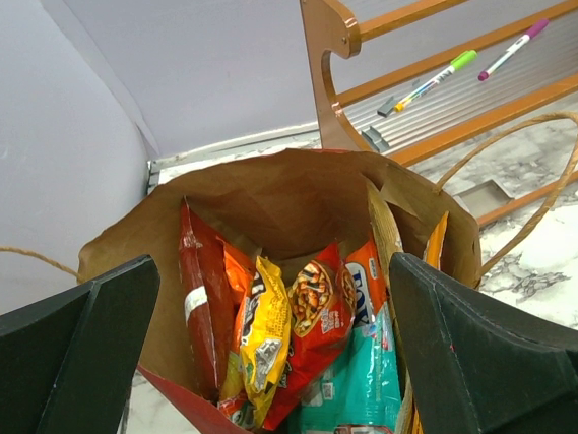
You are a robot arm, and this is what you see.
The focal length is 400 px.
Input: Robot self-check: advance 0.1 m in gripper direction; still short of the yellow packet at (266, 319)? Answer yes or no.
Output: No
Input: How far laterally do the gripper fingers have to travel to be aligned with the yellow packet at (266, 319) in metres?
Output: Left 0.012 m
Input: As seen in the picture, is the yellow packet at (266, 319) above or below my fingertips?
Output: Below
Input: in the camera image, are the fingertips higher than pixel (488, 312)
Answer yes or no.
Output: Yes
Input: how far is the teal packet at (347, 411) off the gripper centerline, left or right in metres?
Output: Right 0.043 m
